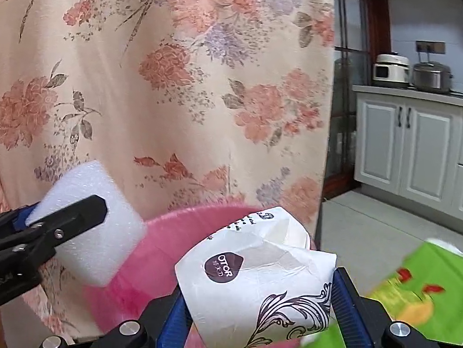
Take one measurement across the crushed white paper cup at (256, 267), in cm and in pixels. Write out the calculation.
True span ≈ 5.5 cm
Edges: (242, 219), (278, 341)
Apparent span = √((278 − 242)² + (341 − 219)²) = 127 px
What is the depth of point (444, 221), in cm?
149.1
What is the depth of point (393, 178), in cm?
170.7
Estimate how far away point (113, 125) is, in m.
0.36
